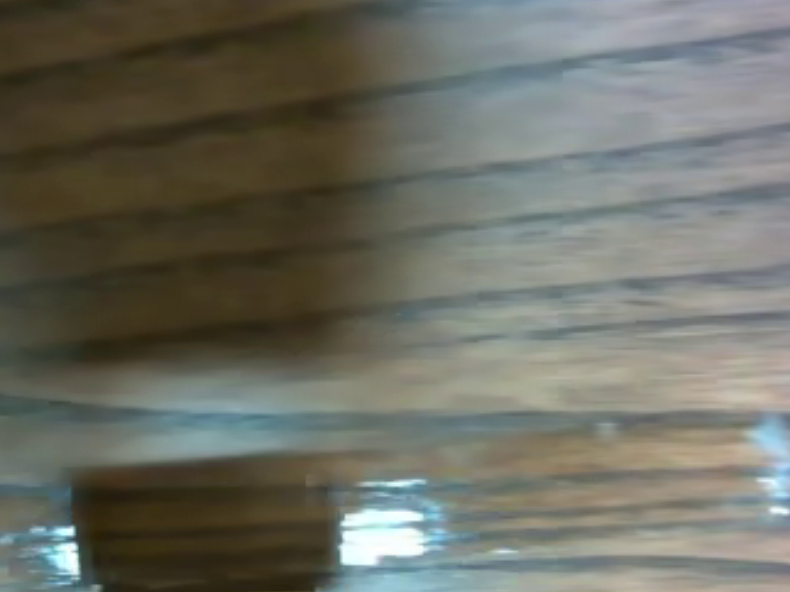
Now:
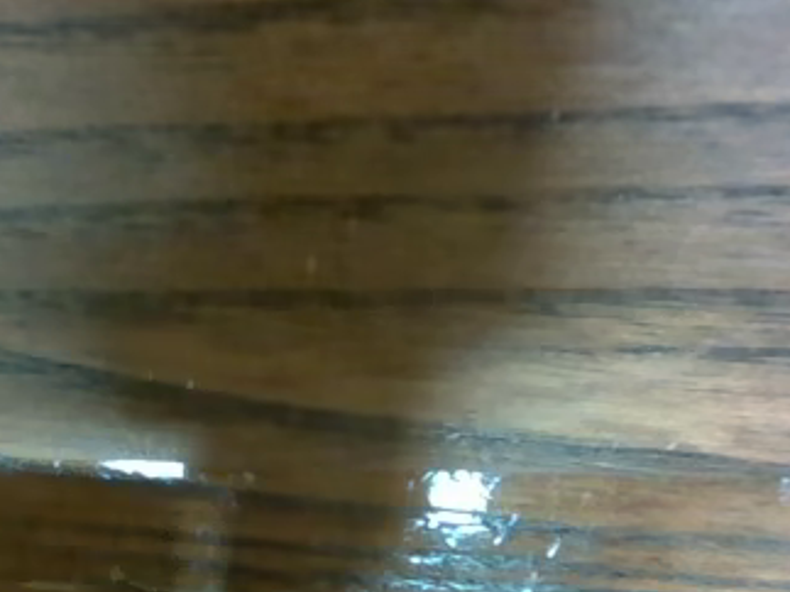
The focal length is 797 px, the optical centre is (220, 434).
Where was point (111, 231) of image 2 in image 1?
[84, 294]
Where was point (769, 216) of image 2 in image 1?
[548, 234]
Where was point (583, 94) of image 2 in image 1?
[401, 165]
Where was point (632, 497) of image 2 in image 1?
[499, 453]
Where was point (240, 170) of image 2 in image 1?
[176, 240]
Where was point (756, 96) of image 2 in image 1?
[520, 155]
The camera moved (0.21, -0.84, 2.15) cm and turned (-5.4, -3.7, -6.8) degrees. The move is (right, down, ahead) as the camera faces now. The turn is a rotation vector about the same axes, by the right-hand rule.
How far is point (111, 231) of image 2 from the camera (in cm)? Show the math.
Match in image 1: (84, 294)
Lens distortion: small
Corrected for the turn = (84, 294) rotated by (5.4, 3.7, 6.8) degrees = (156, 204)
Parallax in x = 156 − 111 = 45 px
Pixels from centre = 156 − 220 = -64 px
Depth = (focal length × move right − pixels from centre × move ahead) / parallax = (797 × 0.21 − (-64) × 2.15) / 45 = (167.37 − (-137.6)) / 45 = 304.97 / 45 = 6.8 cm
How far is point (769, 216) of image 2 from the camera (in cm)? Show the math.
Match in image 1: (548, 234)
Lens distortion: small
Corrected for the turn = (548, 234) rotated by (5.4, 3.7, 6.8) degrees = (647, 191)
Parallax in x = 647 − 769 = -122 px
Pixels from centre = 647 − 220 = 427 px
Depth = (focal length × move right − pixels from centre × move ahead) / parallax = (797 × 0.21 − 427 × 2.15) / (-122) = (167.37 − 918.05) / (-122) = -750.68 / (-122) = 6.2 cm
